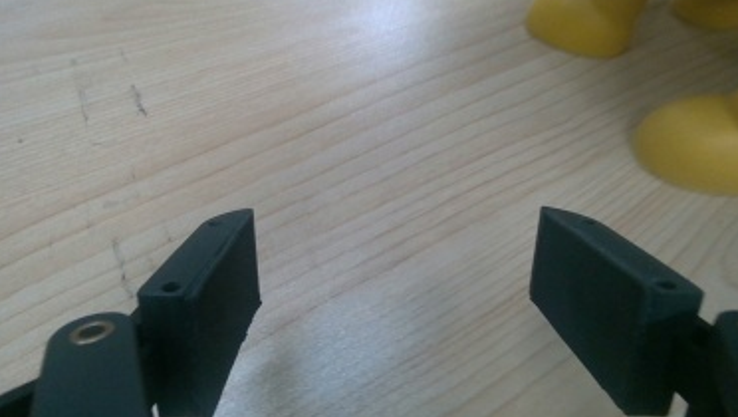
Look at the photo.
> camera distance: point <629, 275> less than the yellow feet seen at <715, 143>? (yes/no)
Yes
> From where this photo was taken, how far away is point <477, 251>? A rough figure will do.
14 centimeters
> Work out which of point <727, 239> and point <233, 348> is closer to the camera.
Point <233, 348>
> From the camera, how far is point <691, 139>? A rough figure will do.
15 centimeters
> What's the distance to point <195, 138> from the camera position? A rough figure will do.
16 centimeters
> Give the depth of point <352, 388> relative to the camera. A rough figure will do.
12 centimeters
